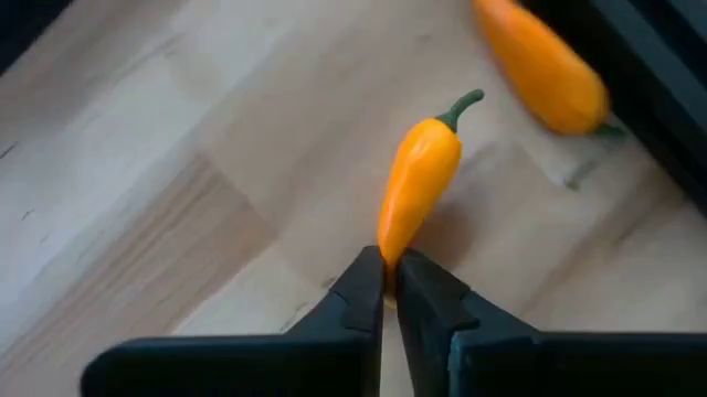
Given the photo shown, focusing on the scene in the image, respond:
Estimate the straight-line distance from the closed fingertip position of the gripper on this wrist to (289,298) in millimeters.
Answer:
37

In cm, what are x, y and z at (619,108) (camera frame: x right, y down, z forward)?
(7.3, -2.6, 10.1)

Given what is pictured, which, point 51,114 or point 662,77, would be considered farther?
point 51,114

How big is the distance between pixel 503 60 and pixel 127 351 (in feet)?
0.351

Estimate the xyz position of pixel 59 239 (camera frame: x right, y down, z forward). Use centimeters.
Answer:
(-10.1, 1.3, 11.9)

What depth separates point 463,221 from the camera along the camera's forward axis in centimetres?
11.0

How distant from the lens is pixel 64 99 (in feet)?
0.378

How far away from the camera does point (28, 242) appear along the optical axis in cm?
12.0

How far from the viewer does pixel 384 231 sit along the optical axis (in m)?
0.100

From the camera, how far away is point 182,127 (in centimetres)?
11.3

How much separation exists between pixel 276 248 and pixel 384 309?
0.039m

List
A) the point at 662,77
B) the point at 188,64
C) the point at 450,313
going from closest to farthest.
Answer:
the point at 450,313
the point at 662,77
the point at 188,64

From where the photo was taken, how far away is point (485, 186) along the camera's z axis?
109 millimetres

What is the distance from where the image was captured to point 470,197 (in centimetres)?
10.9

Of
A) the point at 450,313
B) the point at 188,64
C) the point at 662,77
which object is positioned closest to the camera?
the point at 450,313

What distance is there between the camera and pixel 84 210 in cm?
11.8

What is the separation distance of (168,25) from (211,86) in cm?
2.3

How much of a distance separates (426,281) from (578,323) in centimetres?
6.5

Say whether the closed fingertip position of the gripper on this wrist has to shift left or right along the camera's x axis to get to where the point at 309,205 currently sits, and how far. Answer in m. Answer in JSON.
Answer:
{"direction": "left", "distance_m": 0.027}

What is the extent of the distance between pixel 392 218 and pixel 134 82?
93 millimetres

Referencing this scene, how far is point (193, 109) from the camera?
113mm

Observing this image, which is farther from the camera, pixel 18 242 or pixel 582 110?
pixel 18 242

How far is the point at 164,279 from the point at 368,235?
0.228ft

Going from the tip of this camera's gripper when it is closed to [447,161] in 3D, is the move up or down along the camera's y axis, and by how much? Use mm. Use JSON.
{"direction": "up", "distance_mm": 29}

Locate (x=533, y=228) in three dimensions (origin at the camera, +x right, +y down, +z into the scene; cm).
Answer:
(5.2, 0.9, 10.9)

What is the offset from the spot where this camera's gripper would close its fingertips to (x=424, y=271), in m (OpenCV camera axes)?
(0.004, -0.002, -0.024)

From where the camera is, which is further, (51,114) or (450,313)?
(51,114)
